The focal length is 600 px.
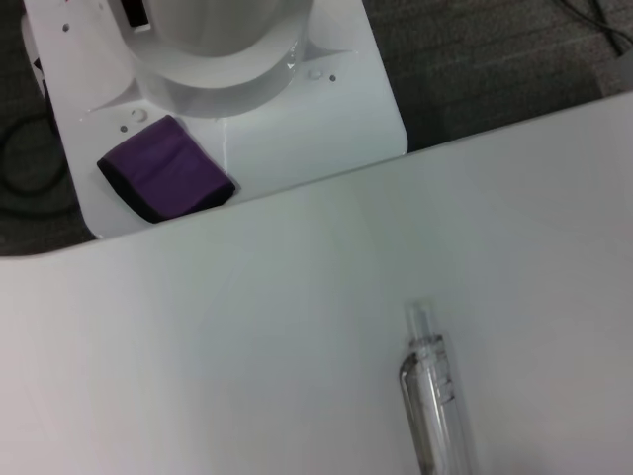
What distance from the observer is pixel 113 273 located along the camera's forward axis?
0.611ft

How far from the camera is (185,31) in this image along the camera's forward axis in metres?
0.565

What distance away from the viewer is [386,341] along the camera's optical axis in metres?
0.193

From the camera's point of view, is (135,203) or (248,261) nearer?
(248,261)

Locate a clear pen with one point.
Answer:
(435, 406)

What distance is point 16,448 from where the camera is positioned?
17.5 centimetres

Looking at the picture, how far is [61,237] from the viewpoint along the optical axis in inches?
36.61

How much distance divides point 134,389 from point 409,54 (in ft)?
3.070

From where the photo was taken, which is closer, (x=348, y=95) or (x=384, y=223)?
(x=384, y=223)

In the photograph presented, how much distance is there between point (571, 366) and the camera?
200 millimetres

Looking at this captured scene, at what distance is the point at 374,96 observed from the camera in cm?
76.5

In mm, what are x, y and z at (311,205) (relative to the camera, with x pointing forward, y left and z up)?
(198, 4, 11)

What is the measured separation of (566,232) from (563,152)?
0.093 feet

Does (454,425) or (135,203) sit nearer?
(454,425)

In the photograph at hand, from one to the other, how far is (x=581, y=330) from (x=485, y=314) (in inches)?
1.31

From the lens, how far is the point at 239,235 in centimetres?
19.3

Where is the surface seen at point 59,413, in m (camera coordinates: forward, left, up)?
(0.178, 0.077, -0.051)

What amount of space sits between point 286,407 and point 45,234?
2.807ft
